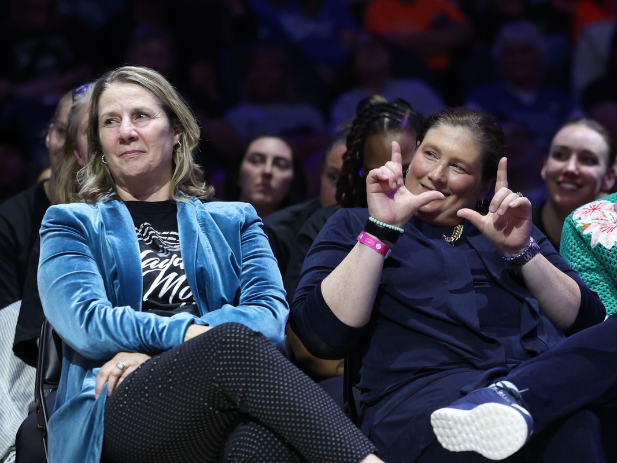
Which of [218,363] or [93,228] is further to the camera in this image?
[93,228]

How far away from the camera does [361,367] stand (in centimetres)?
432

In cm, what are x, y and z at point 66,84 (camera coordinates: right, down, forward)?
(-142, -86, 1005)

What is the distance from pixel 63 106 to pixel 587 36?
6.10 metres

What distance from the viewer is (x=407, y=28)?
1146 centimetres

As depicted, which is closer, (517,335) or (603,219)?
(517,335)

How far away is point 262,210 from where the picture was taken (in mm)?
7979

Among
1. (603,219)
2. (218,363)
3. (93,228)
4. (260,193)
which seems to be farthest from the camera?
(260,193)

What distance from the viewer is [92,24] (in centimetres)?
1052

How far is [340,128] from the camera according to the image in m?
6.90

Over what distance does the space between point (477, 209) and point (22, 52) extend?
19.1ft

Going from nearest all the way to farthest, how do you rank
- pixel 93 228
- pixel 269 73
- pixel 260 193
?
1. pixel 93 228
2. pixel 260 193
3. pixel 269 73

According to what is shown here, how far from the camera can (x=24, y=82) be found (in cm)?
997

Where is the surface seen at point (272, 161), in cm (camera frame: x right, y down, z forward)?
(-17, -32, 799)

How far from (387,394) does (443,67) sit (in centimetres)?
762

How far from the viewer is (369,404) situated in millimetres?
4212

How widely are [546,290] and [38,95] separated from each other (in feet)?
20.0

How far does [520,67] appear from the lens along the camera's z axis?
11689 mm

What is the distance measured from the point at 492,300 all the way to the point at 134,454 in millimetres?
1060

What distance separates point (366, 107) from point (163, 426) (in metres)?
2.70

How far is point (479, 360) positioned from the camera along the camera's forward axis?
413 centimetres

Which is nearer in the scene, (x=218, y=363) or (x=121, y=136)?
(x=218, y=363)

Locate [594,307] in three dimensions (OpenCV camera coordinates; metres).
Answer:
(0.74, 0.20, 4.49)
